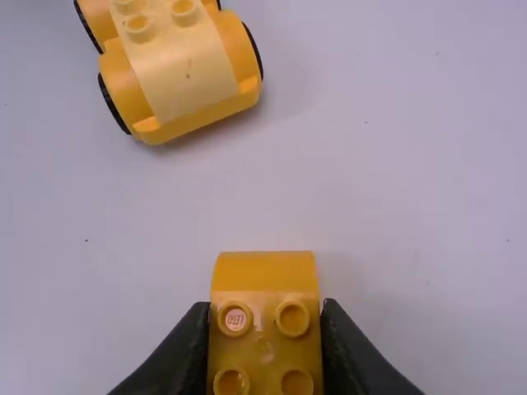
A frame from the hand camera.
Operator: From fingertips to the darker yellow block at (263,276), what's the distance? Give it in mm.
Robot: Roughly 16 mm
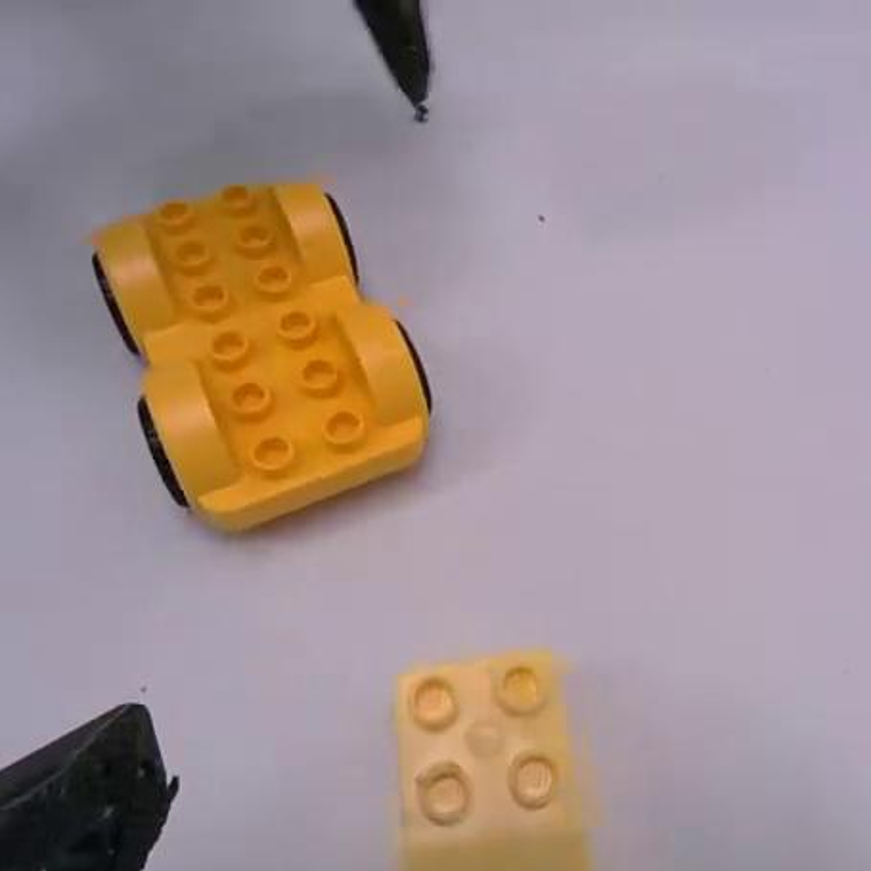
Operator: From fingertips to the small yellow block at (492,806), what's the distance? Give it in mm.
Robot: Roughly 39 mm
